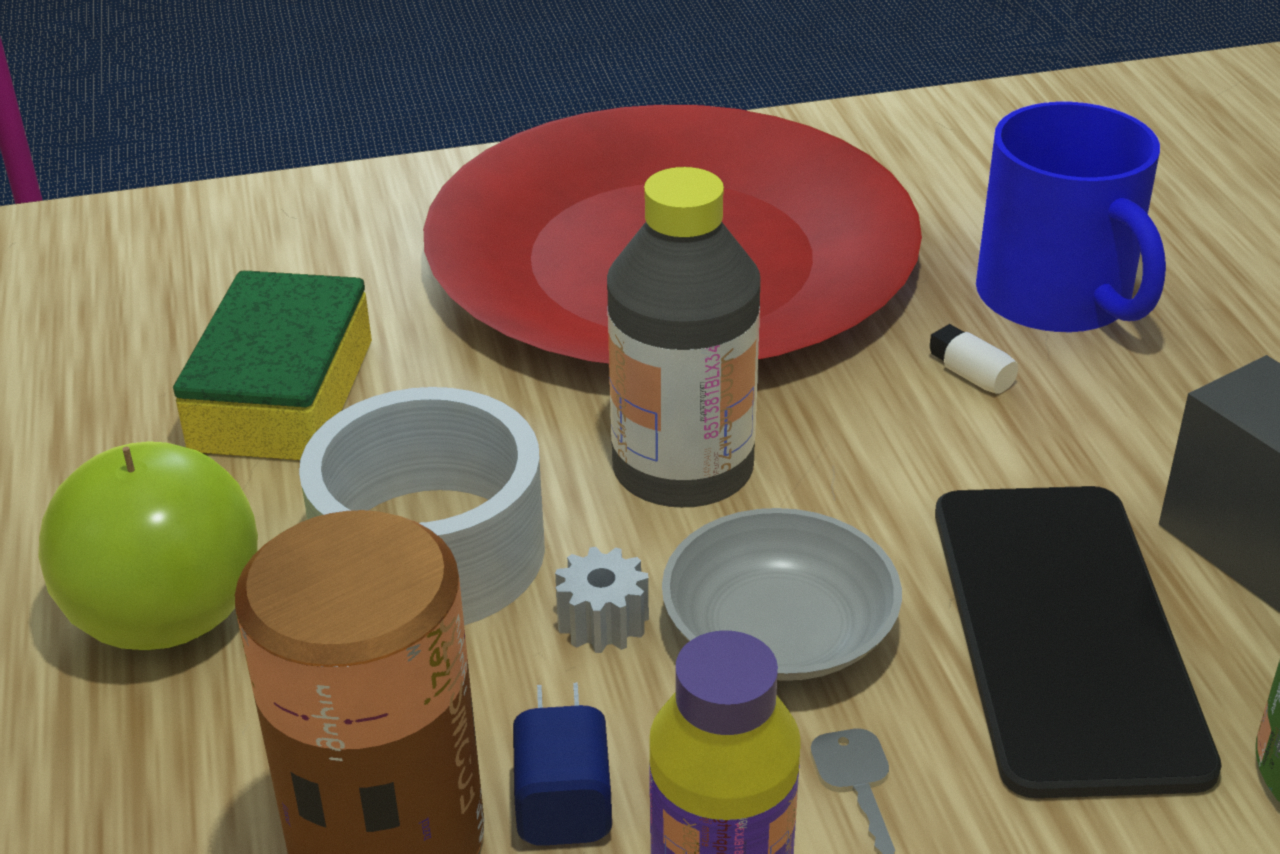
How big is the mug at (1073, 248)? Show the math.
Actual size ≈ 10.9 cm
Edges: (1063, 331), (1092, 104)
Size in pixels = √((1092 - 1063)² + (331 - 104)²) = 229 px
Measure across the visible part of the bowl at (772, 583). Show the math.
Actual size ≈ 8.7 cm
Edges: (680, 543), (886, 633)
Size in pixels = √((886 - 680)² + (633 - 543)²) = 225 px
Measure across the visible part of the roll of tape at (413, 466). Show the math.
Actual size ≈ 10.0 cm
Edges: (336, 415), (543, 553)
Size in pixels = √((543 - 336)² + (553 - 415)²) = 249 px
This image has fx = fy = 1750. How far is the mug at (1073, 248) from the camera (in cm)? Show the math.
Distance = focal length · actual size / size in pixels = 1750 · 10.9 / 229 = 83.3 cm
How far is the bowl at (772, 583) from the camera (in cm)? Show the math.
Distance = focal length · actual size / size in pixels = 1750 · 8.7 / 225 = 67.7 cm
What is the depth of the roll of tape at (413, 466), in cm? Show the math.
Distance = focal length · actual size / size in pixels = 1750 · 10.0 / 249 = 70.3 cm
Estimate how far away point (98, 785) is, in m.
0.613
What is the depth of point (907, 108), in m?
0.997
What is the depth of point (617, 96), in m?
2.483
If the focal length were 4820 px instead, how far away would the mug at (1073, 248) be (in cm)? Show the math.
Distance = focal length · actual size / size in pixels = 4820 · 10.9 / 229 = 229.4 cm
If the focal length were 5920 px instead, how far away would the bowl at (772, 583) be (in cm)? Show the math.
Distance = focal length · actual size / size in pixels = 5920 · 8.7 / 225 = 228.9 cm
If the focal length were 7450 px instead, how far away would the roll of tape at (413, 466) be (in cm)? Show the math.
Distance = focal length · actual size / size in pixels = 7450 · 10.0 / 249 = 299.2 cm
